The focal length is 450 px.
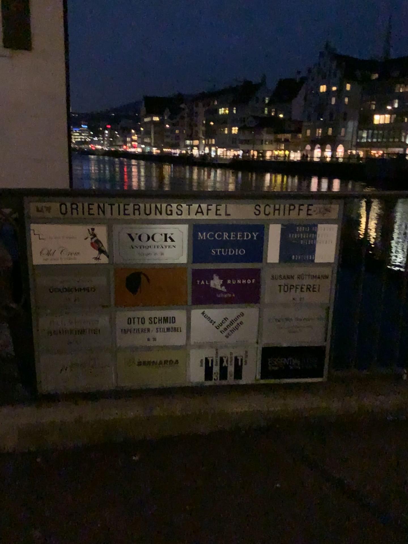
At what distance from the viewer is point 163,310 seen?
6.87ft

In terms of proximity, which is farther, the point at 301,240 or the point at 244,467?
the point at 301,240

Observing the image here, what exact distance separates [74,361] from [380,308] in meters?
1.53

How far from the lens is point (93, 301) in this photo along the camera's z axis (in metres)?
2.05

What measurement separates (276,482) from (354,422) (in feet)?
1.95

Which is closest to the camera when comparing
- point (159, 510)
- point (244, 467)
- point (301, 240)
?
point (159, 510)

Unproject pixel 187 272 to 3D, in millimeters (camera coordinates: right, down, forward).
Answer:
(-74, 27, 2064)

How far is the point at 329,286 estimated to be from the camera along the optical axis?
2.19 m

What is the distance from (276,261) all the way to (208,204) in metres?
0.41

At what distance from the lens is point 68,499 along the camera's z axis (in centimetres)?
177

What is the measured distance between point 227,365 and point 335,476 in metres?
0.67

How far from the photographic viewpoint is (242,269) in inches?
82.5

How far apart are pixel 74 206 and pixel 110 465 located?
114 centimetres

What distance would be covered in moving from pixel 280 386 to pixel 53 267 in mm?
1245

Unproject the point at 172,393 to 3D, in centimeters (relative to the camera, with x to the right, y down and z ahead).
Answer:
(-15, 62, 218)

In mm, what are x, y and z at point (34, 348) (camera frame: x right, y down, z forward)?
(-776, 378, 2066)

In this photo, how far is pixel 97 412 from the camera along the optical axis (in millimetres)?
2107

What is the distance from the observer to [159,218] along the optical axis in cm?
199

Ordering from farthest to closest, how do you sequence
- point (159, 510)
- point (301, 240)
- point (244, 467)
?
1. point (301, 240)
2. point (244, 467)
3. point (159, 510)

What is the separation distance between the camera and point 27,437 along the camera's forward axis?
2061 millimetres

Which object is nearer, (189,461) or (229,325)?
(189,461)

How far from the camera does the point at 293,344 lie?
2229 mm

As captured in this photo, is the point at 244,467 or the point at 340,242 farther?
the point at 340,242
